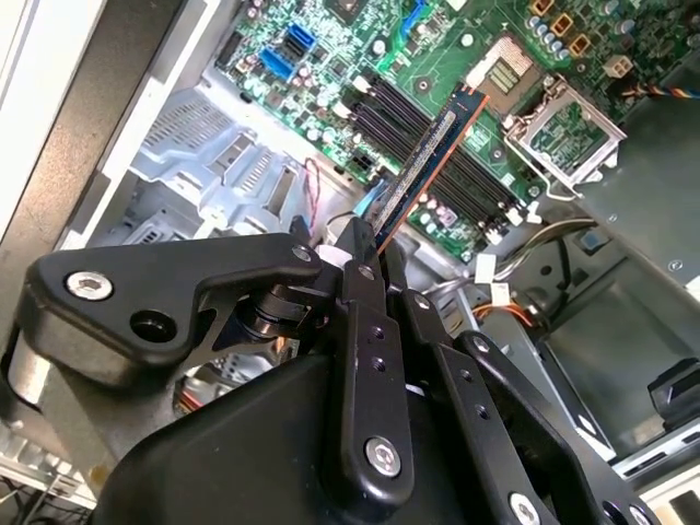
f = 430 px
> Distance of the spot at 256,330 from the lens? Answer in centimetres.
~10.6cm.
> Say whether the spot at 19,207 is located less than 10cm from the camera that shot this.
Nope.
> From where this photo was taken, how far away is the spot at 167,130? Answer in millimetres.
~225mm.
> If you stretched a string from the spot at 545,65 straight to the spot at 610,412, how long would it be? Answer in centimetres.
~24.9cm.
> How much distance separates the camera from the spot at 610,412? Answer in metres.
~0.309m.
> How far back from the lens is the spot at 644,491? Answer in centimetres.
~26.0cm.
